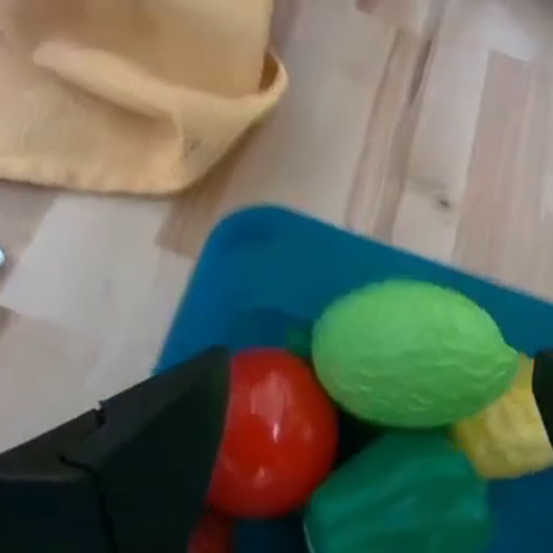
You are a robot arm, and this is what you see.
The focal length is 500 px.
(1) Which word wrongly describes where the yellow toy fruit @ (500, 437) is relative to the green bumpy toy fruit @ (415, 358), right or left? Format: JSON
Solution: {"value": "left"}
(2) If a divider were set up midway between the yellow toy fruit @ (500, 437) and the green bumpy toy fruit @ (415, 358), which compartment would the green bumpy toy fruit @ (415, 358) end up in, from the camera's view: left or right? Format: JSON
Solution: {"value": "left"}
